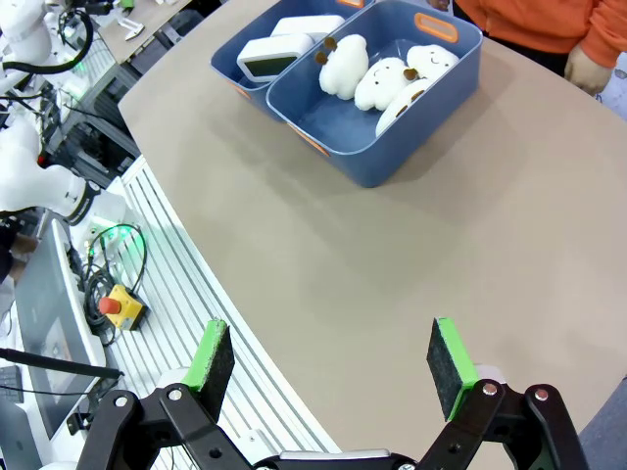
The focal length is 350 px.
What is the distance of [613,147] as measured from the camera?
1.156ft

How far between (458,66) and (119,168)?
213.6cm

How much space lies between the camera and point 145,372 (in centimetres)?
69.7

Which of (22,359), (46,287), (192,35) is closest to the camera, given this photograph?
(22,359)

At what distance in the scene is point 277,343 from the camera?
0.44 metres

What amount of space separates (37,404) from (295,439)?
89.6cm

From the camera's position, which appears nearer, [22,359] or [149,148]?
[22,359]

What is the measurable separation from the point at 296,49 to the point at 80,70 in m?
2.00

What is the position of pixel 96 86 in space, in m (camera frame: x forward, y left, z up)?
(1.465, 1.116, 0.795)

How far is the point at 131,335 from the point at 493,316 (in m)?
0.76

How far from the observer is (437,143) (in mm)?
454

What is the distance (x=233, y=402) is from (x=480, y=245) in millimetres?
490

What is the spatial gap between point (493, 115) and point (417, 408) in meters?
0.40

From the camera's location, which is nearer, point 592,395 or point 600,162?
point 592,395

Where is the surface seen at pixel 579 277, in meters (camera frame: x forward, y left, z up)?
(0.329, -0.306, -0.042)

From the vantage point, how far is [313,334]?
42.8cm

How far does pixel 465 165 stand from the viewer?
0.43 metres

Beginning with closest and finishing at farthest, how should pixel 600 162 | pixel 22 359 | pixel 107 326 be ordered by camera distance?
1. pixel 600 162
2. pixel 22 359
3. pixel 107 326

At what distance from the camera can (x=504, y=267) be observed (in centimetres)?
36.9

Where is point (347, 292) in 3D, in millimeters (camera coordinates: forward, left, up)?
(431, -41, -62)

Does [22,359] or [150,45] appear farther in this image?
[150,45]

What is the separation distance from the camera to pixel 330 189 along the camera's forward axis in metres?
0.49

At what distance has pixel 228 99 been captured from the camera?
652mm
